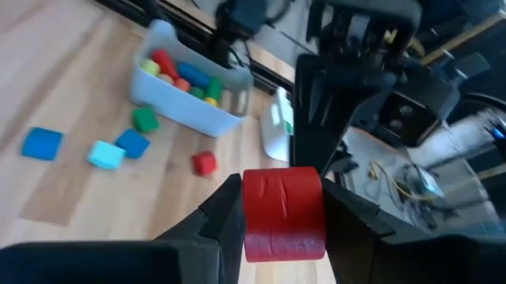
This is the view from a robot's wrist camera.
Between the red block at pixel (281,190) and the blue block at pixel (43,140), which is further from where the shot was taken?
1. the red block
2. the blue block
2
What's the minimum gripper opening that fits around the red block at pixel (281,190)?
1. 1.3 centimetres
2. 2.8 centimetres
2
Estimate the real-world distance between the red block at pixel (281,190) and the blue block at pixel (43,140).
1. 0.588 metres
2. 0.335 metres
2
